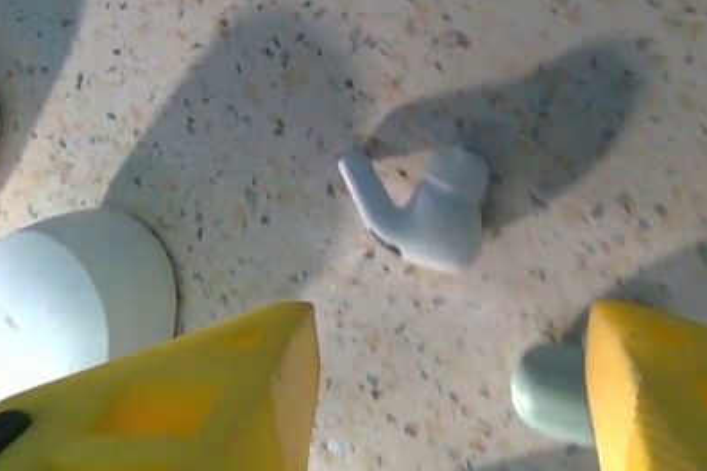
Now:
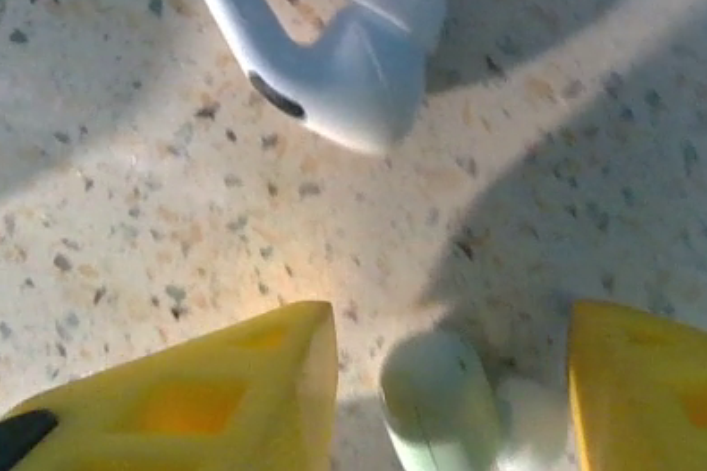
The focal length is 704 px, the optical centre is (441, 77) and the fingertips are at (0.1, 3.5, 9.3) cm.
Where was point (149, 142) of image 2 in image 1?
[340, 277]
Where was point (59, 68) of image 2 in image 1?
[287, 235]
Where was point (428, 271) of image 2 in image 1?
[530, 356]
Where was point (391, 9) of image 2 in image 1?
[441, 178]
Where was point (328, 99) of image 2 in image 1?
[413, 241]
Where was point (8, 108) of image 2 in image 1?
[265, 263]
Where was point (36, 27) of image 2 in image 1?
[272, 212]
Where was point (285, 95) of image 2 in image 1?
[389, 242]
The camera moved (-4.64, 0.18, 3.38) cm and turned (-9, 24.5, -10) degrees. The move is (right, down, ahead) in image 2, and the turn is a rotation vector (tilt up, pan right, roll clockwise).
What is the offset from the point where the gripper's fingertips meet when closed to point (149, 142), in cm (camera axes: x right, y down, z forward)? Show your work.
In image 1: (340, 277)
Lens distortion: small
With the camera's turn undone = (340, 277) rotated by (9, -24.5, 10) degrees = (-31, 133)
Disparity in x = -31 − 149 = -180 px
Pixels from centre = -31 − 441 = -472 px
Depth = (focal length × move right − pixels from centre × move ahead) / disparity = (704 × (-4.64) − (-472) × 3.38) / (-180) = (-3266.56 − (-1595.36)) / (-180) = -1671.2 / (-180) = 9.3 cm
Right of the camera = (x − centre x) × depth / focal length = (149 − 441) × 9.3 / 704 = -3.9 cm
Down from the camera = (y − centre y) × depth / focal length = (142 − 77) × 9.3 / 704 = 0.9 cm
From the fingertips = (right, down, depth) − fingertips = (-3.9, 0.9, 9.3) − (0.1, 3.5, 9.3) = (-4.0, -2.6, 0.0) cm
Would closing now pinch that exact spot? no
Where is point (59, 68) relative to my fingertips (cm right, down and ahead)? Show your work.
In image 1: (287, 235)
Lens distortion: small
With the camera's turn undone = (287, 235) rotated by (9, -24.5, 10) degrees = (-100, 78)
Disparity in x = -100 − 59 = -159 px
Pixels from centre = -100 − 441 = -541 px
Depth = (focal length × move right − pixels from centre × move ahead) / disparity = (704 × (-4.64) − (-541) × 3.38) / (-159) = (-3266.56 − (-1828.58)) / (-159) = -1437.98 / (-159) = 9.0 cm
Right of the camera = (x − centre x) × depth / focal length = (59 − 441) × 9.0 / 704 = -4.9 cm
Down from the camera = (y − centre y) × depth / focal length = (68 − 77) × 9.0 / 704 = -0.1 cm
From the fingertips = (right, down, depth) − fingertips = (-4.9, -0.1, 9.0) − (0.1, 3.5, 9.3) = (-5.0, -3.6, -0.3) cm
Would closing now pinch that exact spot? no
